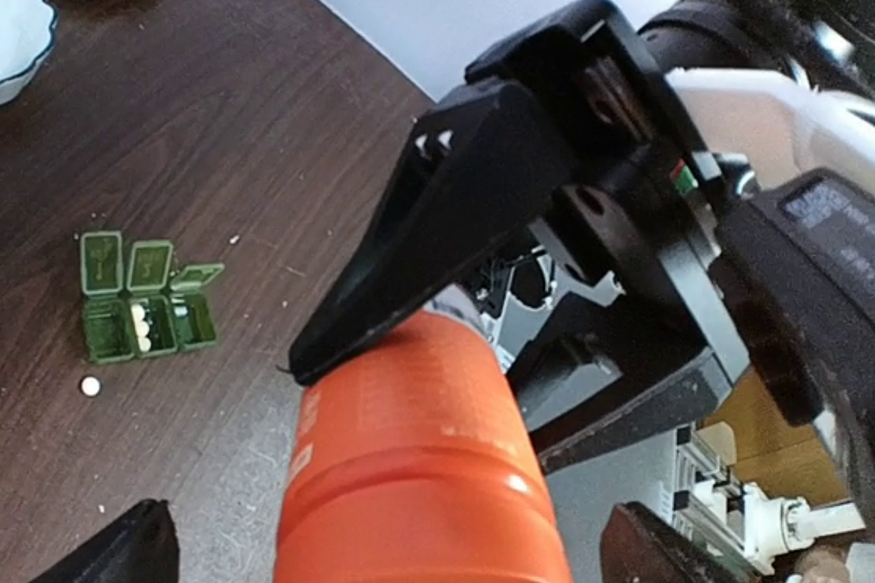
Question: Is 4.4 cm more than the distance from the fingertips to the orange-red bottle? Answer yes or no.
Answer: Yes.

